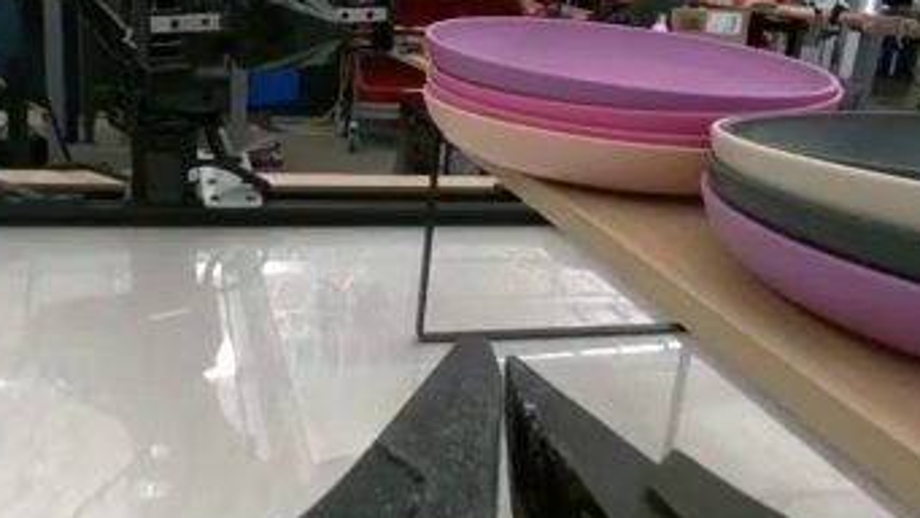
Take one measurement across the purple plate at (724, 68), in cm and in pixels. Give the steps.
Actual span ≈ 16.9 cm
Edges: (428, 42), (838, 94)
Span in the image = √((838 - 428)² + (94 - 42)²) = 413 px
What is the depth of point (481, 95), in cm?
35.1
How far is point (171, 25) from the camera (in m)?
0.554
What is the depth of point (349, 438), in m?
0.438
